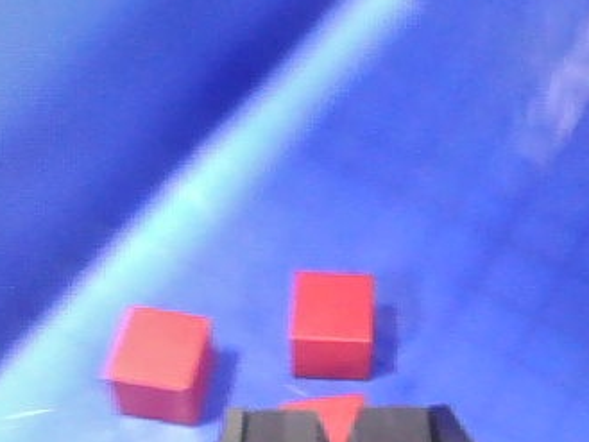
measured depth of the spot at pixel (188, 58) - 467 mm
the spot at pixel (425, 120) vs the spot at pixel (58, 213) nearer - the spot at pixel (58, 213)
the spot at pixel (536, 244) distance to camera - 443 mm
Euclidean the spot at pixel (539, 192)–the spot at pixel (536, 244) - 36 mm
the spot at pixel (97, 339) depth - 412 mm
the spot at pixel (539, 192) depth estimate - 465 mm
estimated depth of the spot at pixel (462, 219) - 456 mm
